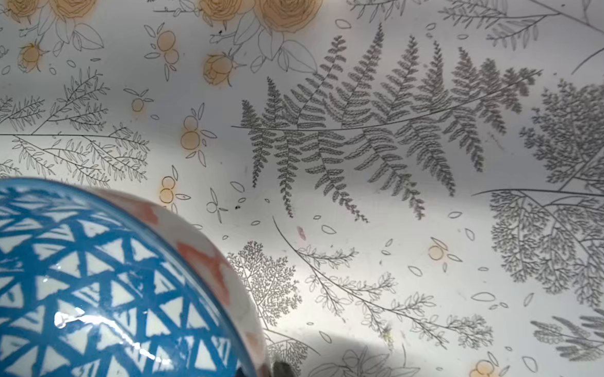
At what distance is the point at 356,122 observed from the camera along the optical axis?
0.202m

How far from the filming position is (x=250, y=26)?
0.675ft

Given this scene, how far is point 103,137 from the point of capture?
0.714ft

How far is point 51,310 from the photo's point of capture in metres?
0.114

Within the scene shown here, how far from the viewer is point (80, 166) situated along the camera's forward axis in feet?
0.723

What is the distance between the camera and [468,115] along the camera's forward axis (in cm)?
19.7

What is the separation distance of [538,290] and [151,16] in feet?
0.875

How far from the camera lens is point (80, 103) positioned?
21.8cm

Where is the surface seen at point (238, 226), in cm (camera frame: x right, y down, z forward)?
(-4.0, 2.2, 21.1)

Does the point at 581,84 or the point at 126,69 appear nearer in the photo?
the point at 581,84

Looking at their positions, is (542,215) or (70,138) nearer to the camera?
(542,215)

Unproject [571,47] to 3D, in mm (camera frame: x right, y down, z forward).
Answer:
(133, -66, 191)

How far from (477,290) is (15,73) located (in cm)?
32.4

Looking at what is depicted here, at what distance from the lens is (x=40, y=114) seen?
22.1cm

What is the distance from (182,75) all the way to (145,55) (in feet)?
0.095

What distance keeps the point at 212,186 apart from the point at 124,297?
0.326 ft

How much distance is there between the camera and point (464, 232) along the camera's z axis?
7.85 inches

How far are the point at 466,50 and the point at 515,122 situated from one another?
0.043m

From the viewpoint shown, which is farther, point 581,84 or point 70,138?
point 70,138

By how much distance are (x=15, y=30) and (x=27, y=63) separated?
2.4 centimetres

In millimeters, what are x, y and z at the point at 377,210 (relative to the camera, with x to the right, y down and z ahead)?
(42, 12, 203)
